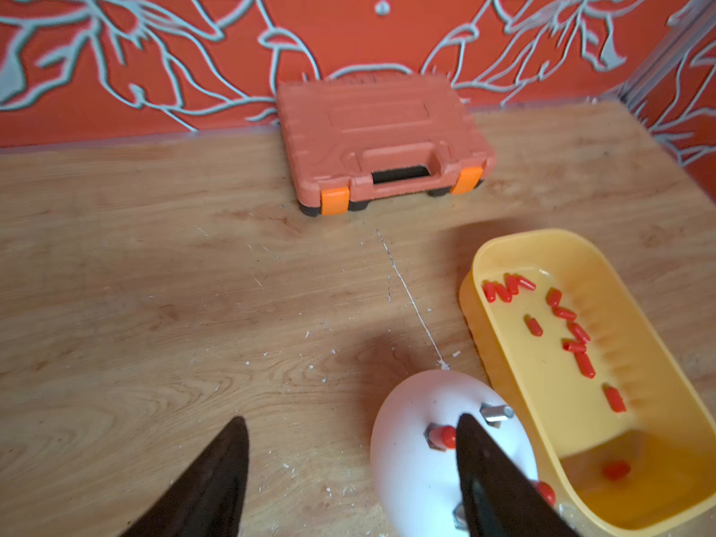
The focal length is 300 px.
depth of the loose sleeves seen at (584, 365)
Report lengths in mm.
About 341 mm.
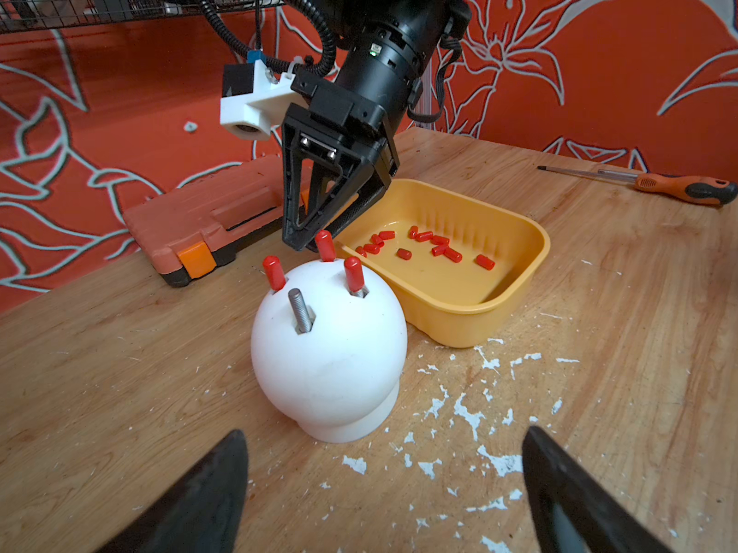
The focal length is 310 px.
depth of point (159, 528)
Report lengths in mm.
About 65 mm.
